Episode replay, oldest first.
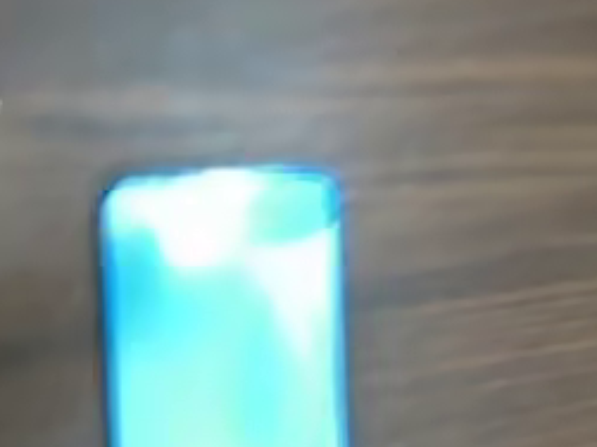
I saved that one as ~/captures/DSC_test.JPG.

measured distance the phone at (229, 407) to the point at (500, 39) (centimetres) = 15.9
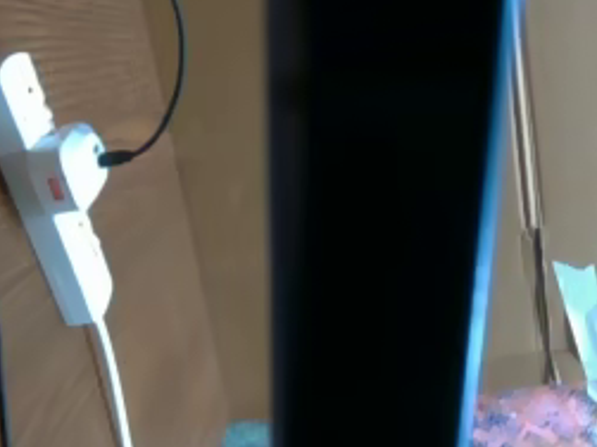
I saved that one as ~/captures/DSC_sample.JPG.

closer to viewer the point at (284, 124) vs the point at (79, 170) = point at (284, 124)
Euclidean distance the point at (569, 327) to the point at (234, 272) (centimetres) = 45.5
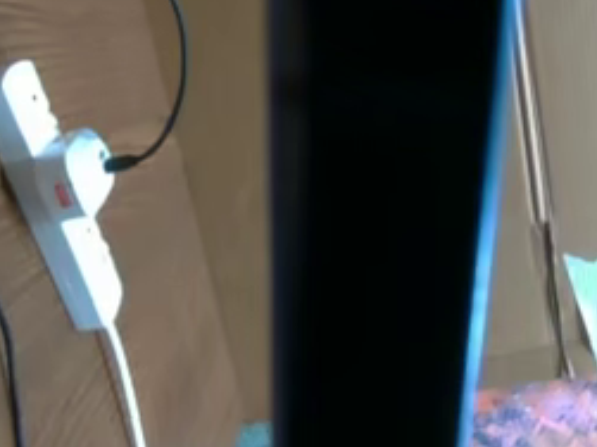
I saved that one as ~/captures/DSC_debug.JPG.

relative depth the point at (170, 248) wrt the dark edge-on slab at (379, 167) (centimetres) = 82.9
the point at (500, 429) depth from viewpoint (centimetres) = 106.5
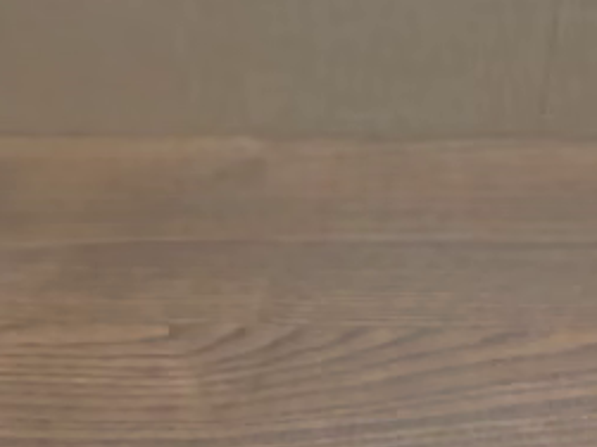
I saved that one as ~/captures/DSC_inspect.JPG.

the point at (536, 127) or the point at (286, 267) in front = point at (286, 267)
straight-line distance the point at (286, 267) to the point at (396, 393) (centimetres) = 12.3
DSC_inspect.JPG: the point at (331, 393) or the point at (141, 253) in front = point at (331, 393)
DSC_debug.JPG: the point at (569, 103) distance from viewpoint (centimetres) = 94.8
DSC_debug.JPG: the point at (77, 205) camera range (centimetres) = 52.6
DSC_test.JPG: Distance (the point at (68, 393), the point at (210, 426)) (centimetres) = 4.5
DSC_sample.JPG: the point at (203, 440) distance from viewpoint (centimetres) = 91.5
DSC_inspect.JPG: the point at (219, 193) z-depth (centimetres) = 54.2
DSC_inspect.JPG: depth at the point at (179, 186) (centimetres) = 55.0
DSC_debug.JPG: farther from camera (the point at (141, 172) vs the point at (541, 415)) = point at (541, 415)
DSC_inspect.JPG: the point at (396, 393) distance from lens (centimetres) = 35.9
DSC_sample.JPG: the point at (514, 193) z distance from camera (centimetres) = 98.3
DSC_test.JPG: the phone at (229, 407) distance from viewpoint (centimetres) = 24.3
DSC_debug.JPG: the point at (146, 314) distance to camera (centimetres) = 75.4
